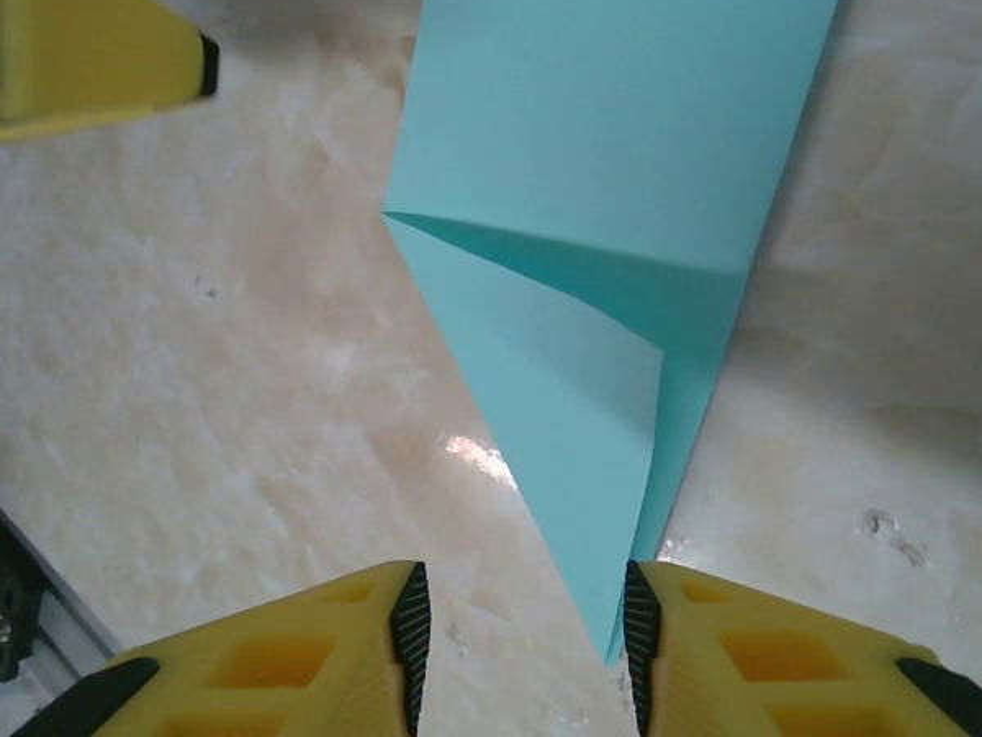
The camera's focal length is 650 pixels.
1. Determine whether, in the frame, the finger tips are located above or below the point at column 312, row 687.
The finger tips appear above the point at column 312, row 687 in the frame.
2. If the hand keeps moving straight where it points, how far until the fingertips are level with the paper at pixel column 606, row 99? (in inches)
That'd be 4.1 in.
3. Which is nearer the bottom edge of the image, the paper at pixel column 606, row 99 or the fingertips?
The fingertips are closer to the bottom edge than the paper at pixel column 606, row 99.
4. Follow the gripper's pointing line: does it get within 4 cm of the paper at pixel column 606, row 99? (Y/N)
N
